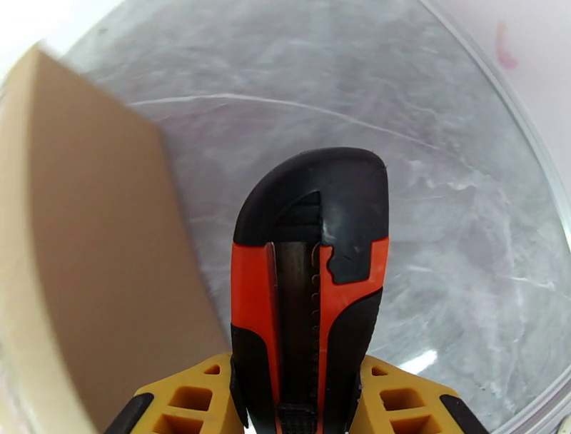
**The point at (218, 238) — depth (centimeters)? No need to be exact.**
23 cm

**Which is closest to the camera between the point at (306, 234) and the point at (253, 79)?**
the point at (306, 234)

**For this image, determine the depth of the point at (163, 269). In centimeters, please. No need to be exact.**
18 cm

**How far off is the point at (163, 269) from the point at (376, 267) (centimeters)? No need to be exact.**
16 cm

